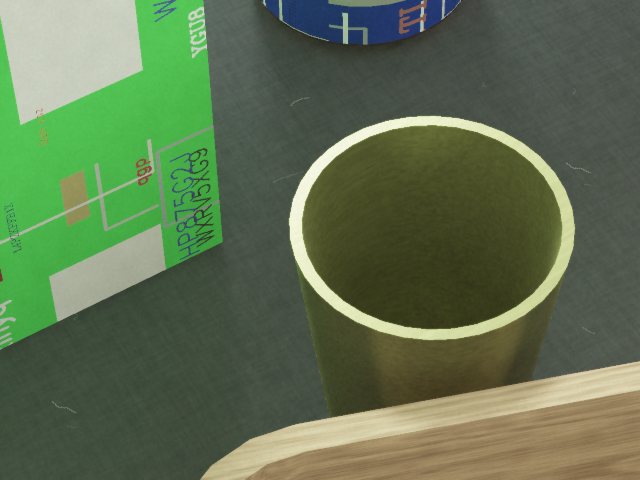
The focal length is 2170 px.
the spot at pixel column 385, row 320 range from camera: 24 in
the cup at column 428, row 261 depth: 23 in
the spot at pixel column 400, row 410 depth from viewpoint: 20 in
